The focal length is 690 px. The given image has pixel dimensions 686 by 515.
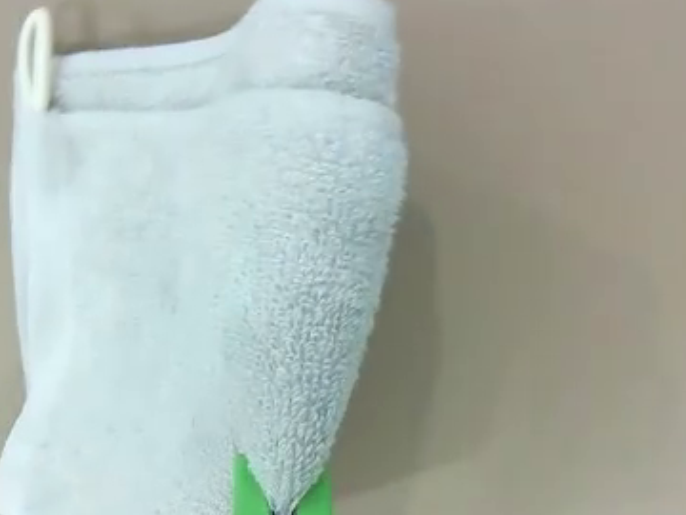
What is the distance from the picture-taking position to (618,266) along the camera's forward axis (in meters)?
0.234

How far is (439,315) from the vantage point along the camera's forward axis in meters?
0.242

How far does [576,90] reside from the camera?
0.225 metres

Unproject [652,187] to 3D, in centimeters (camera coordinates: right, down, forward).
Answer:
(11.0, -2.6, 22.9)

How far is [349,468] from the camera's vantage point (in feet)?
0.836

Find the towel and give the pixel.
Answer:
[199, 277]

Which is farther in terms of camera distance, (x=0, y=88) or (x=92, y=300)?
(x=0, y=88)

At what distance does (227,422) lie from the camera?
14.0cm

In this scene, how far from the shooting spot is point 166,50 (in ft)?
0.725

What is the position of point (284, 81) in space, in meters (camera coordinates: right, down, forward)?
(-0.011, -0.035, 0.132)

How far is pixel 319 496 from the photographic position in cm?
12.9

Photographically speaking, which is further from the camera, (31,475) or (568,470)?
(568,470)

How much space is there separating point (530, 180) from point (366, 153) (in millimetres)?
117

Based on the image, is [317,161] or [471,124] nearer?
[317,161]

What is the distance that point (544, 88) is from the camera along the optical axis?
0.226 m

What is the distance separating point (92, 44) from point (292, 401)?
6.57 inches

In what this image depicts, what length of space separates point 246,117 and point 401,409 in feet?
0.487

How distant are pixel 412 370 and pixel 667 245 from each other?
0.343ft
